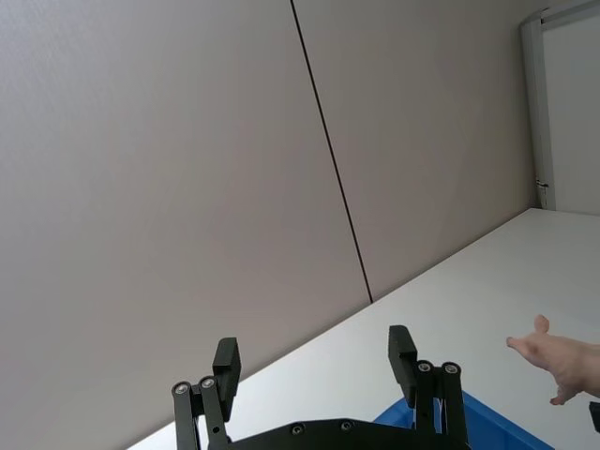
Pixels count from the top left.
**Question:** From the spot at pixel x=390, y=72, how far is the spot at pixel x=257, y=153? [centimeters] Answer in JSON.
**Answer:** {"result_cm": 24.7}

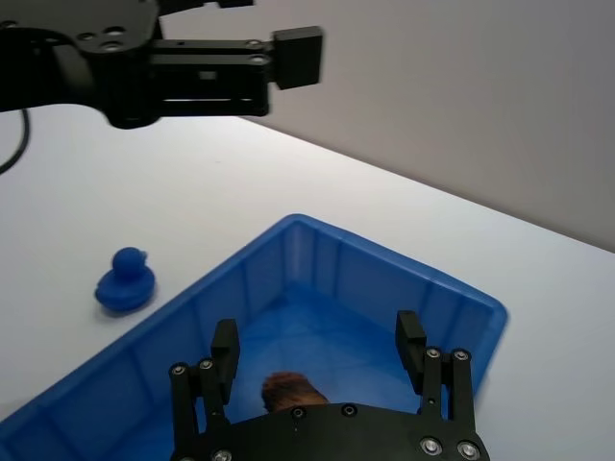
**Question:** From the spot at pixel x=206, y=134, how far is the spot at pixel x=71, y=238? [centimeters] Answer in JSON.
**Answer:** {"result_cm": 27.4}

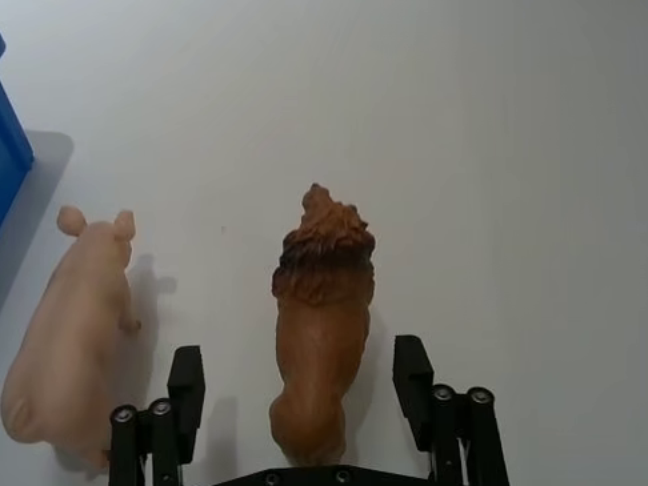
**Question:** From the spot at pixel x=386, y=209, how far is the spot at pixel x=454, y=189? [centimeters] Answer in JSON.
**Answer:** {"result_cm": 3.8}

